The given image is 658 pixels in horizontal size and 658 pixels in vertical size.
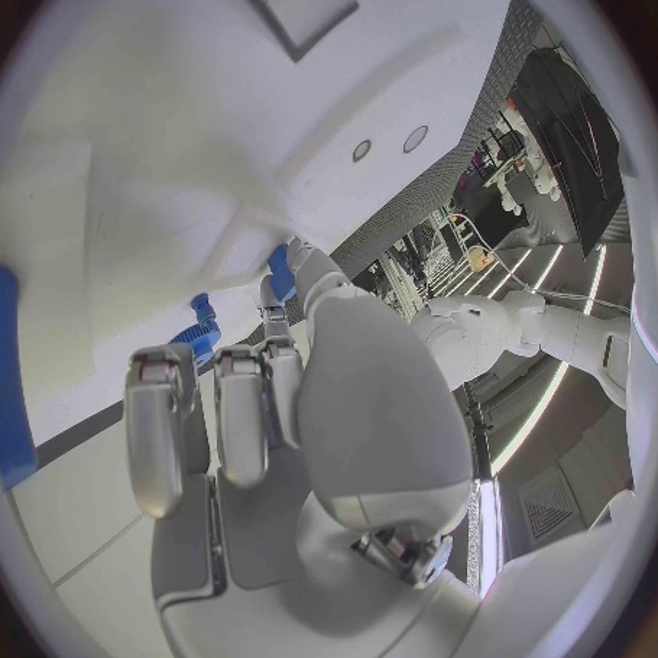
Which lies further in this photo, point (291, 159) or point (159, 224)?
point (291, 159)

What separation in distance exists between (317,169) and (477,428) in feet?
2.568

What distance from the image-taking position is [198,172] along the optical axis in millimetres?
51

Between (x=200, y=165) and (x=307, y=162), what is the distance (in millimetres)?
51

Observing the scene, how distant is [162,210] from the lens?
5.1 cm

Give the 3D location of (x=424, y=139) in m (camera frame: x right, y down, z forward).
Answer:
(0.074, -0.115, 0.113)

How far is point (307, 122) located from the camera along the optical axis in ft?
0.203

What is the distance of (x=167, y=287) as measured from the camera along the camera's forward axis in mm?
84

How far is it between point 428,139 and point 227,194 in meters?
0.150

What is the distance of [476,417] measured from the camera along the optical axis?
1.841ft

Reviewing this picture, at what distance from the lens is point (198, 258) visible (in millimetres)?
88

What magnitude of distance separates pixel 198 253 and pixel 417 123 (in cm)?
14.4

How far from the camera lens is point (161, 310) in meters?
0.094

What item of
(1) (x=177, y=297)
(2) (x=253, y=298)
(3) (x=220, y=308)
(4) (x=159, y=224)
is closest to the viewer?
(4) (x=159, y=224)

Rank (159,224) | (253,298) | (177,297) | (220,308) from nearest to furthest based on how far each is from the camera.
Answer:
(159,224) < (177,297) < (220,308) < (253,298)

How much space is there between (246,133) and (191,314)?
0.120 m

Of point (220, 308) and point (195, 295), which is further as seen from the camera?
point (220, 308)

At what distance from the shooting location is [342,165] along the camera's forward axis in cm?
9.8

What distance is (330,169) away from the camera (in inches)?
3.77

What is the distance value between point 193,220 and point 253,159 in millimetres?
33

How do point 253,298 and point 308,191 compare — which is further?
point 253,298

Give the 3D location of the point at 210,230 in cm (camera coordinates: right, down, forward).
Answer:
(-5.7, -3.8, 7.9)

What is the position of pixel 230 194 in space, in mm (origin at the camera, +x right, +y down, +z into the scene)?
(-42, -47, 70)
